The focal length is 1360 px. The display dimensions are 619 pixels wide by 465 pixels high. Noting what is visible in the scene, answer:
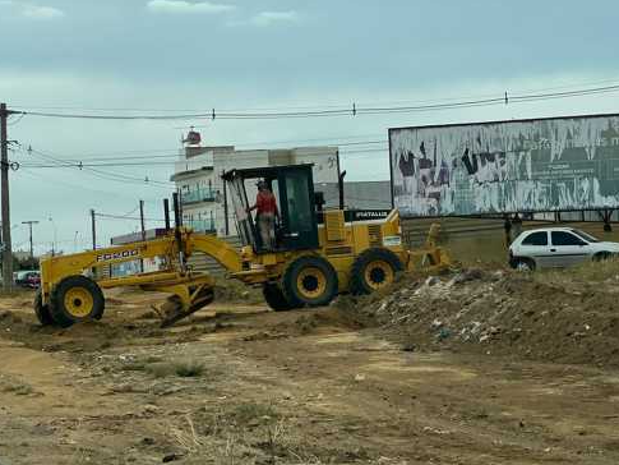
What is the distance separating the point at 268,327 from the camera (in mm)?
29269

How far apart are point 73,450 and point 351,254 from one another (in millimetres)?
21281

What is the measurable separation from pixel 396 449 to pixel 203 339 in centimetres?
1633

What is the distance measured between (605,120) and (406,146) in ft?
27.2

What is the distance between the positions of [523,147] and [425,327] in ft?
104

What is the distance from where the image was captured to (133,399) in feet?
56.4

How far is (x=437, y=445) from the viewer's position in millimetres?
12405

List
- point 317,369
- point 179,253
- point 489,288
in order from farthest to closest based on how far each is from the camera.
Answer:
point 179,253 > point 489,288 > point 317,369

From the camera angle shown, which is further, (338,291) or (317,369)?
(338,291)

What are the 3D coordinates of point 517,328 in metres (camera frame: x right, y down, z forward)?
(3.46, 1.60, 23.03)

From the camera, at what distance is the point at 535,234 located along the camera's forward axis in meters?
45.0

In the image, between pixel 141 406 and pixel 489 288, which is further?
pixel 489 288

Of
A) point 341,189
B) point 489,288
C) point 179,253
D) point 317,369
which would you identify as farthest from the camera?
point 341,189

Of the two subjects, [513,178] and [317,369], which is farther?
[513,178]

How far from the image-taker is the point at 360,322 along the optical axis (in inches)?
1162

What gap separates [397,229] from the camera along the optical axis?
3435cm

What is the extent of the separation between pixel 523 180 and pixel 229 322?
1090 inches

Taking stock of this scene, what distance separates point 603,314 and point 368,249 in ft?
41.2

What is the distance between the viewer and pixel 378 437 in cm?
1302

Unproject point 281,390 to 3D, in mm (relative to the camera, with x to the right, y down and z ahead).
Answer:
(-366, 2040, 17742)

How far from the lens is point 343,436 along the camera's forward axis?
13143mm

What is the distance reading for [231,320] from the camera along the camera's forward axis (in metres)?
32.6

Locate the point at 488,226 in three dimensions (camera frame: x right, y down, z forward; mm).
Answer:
(7915, -263, 61107)
